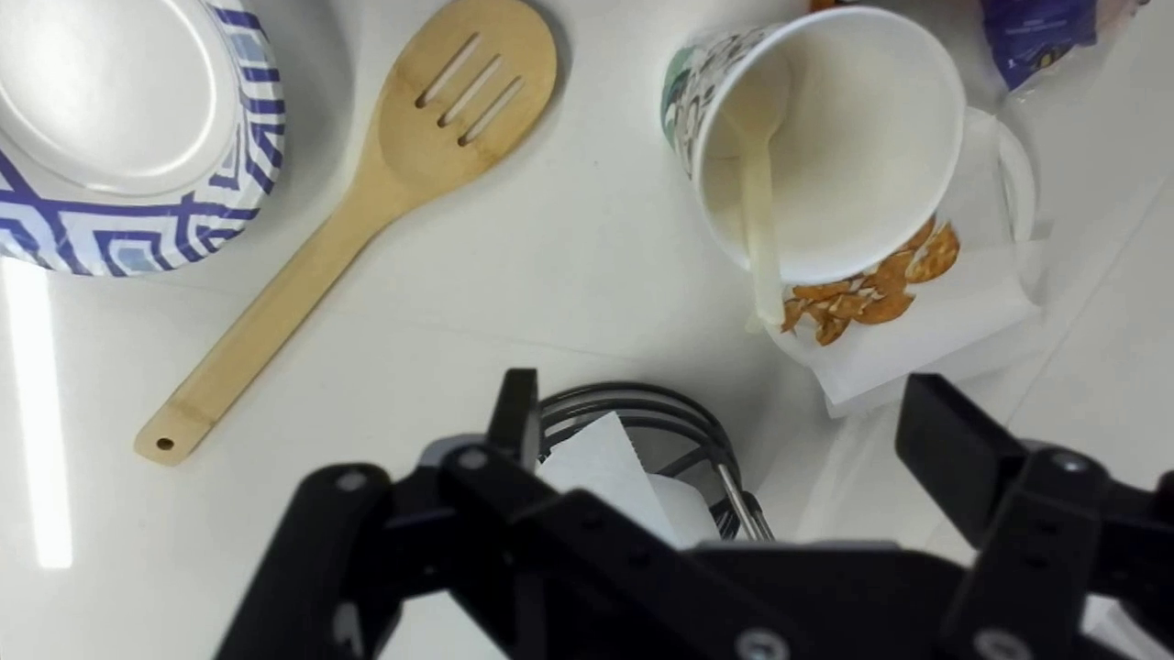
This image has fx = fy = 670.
* **the pale utensil handle located at column 202, row 400 measured width (centimetres):** 2
* **the white paper cup located at column 866, row 145 observed depth (centimetres):** 25
* **the pale utensil handle located at column 202, row 400 depth from viewpoint (centimetres):** 34
